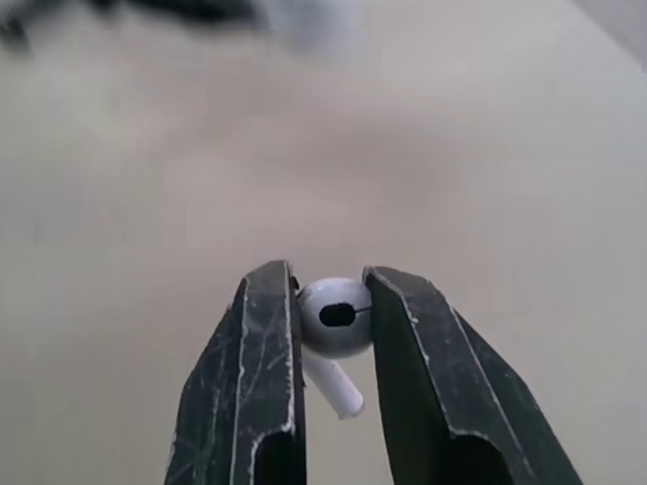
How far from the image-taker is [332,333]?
93 millimetres

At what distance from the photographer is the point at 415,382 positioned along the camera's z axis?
2.70 inches

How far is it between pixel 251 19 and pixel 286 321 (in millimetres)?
115

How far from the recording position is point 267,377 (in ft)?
0.212

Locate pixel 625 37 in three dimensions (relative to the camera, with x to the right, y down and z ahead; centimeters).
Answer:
(17.2, -11.7, 30.4)

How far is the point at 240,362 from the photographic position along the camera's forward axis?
0.221 ft

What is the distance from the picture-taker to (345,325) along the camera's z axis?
93mm

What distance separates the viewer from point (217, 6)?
15.4 cm

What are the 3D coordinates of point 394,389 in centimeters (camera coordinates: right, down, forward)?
(1.0, 2.2, 8.0)

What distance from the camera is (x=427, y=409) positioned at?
64mm

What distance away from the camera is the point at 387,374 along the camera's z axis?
3.32 inches

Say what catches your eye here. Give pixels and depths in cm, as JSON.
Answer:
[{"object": "white earbud", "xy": [335, 313], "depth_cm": 9.2}]

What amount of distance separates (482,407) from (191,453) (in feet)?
0.110

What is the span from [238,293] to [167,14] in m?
0.116
